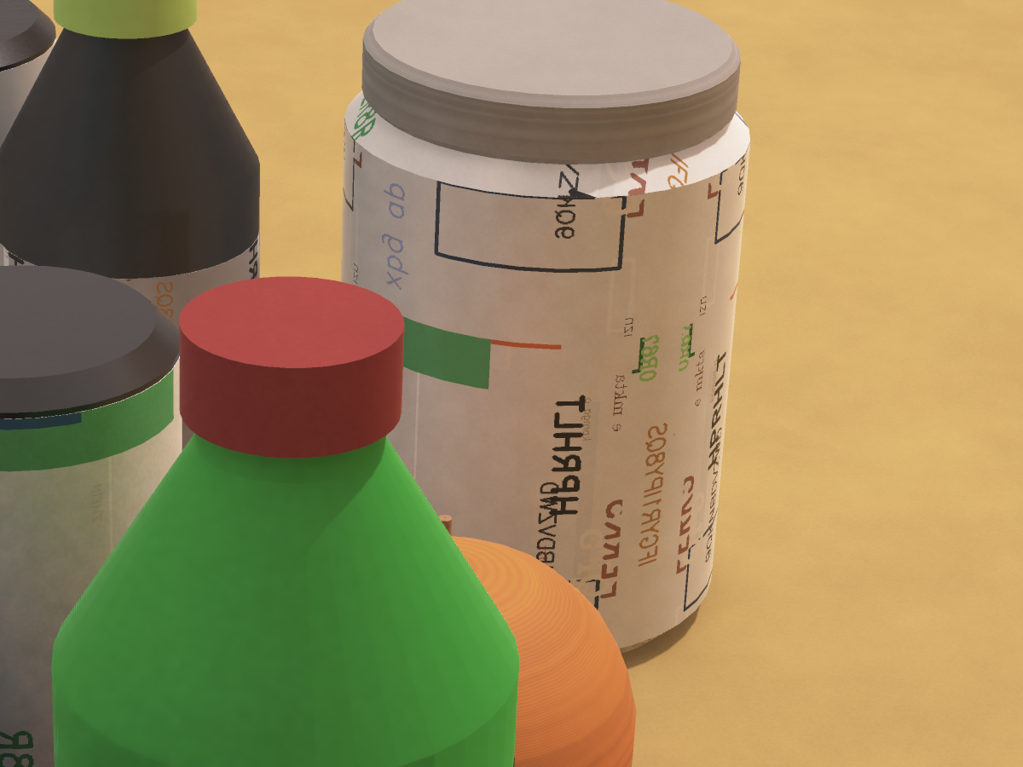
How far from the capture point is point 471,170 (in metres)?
0.57

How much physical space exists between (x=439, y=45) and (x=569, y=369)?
2.90 inches

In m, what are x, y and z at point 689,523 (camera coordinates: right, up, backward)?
(0.039, -0.031, -0.616)

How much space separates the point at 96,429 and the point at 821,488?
0.31m

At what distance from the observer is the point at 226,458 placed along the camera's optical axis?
368mm

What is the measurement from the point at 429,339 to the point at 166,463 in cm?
14.1

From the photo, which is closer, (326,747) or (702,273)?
(326,747)

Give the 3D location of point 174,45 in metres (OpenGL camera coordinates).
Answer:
(-0.070, 0.070, -0.578)

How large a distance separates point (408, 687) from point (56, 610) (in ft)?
0.31

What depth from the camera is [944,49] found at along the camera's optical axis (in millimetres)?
1034

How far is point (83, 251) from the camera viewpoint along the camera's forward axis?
22.69 inches

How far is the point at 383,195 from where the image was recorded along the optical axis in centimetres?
58.2

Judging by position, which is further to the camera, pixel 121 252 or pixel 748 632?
pixel 748 632

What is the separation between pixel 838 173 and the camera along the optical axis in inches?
35.82

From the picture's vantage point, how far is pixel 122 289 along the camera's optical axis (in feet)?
1.52

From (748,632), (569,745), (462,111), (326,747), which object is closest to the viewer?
(326,747)

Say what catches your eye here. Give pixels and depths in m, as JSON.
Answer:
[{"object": "jar", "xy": [558, 278], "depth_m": 0.572}]

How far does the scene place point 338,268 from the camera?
2.683 ft
